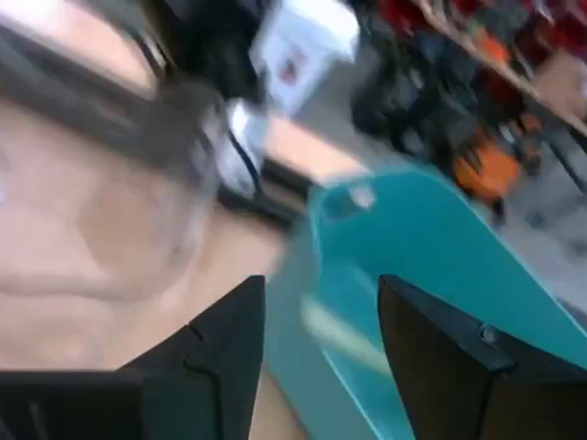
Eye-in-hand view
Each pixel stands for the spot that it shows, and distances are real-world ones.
Can you measure the spot at pixel (x=297, y=205) to the spot at pixel (x=420, y=39)? Say it as you would aloud.
=> Two hundred eighty-two centimetres
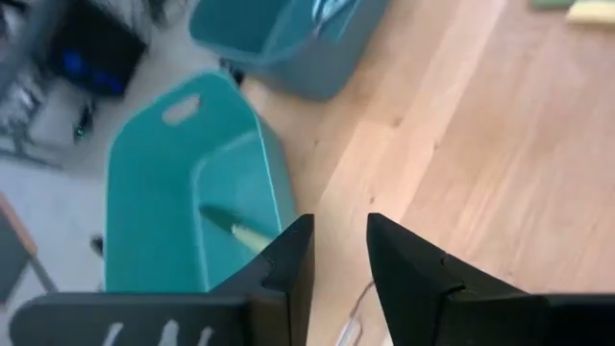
Can you measure the spot at pixel (x=363, y=101) to the spot at pixel (x=453, y=37)? Say it as you would aloud.
=> Twelve centimetres
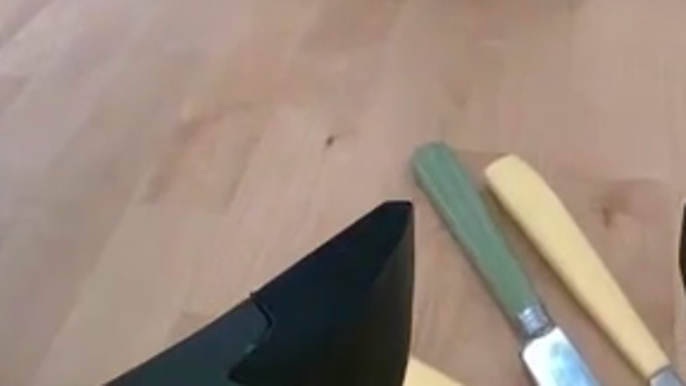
Can you measure the spot at pixel (x=422, y=84) to the spot at pixel (x=72, y=1)? Say it as you would aloud.
=> Twenty-four centimetres
